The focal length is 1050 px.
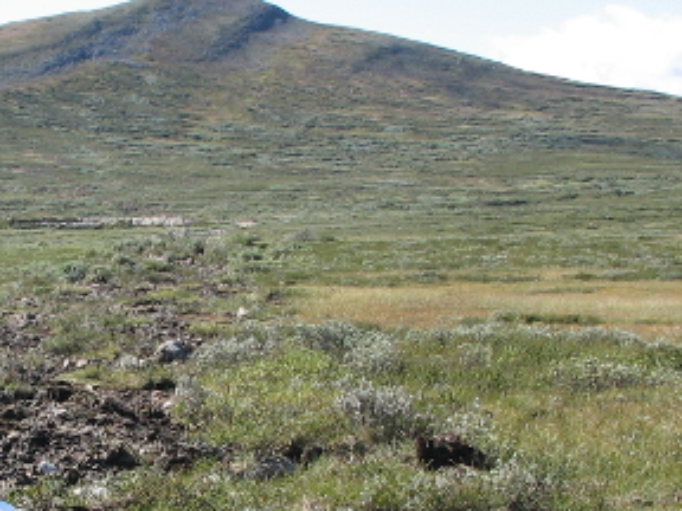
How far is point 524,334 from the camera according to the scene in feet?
74.4

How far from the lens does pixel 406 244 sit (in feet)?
172

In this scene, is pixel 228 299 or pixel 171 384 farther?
pixel 228 299

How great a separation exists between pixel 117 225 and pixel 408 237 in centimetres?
2111

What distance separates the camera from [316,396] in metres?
14.8

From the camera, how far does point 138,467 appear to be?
38.4 feet

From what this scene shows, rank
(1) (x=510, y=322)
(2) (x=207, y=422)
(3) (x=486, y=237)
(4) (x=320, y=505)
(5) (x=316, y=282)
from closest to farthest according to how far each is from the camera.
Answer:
(4) (x=320, y=505), (2) (x=207, y=422), (1) (x=510, y=322), (5) (x=316, y=282), (3) (x=486, y=237)

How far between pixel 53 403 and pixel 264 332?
21.4ft

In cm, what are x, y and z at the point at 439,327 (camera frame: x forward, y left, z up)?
(2410, -211, -162)

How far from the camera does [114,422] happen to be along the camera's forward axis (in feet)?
45.4

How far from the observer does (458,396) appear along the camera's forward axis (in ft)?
51.4

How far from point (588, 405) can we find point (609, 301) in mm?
16963

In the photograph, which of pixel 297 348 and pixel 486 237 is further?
pixel 486 237

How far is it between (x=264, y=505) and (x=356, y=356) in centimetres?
776

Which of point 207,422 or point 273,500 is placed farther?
point 207,422

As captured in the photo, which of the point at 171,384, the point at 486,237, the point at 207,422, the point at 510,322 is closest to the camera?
the point at 207,422

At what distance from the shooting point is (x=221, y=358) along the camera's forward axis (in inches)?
715

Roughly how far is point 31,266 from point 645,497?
103ft

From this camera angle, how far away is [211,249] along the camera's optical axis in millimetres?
44388

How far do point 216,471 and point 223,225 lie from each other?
182 feet

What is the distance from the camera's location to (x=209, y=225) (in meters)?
66.4

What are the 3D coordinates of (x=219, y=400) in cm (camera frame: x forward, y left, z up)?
(1481, 174, -207)

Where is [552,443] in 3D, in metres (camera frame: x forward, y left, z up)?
(12.71, -2.39, -2.18)
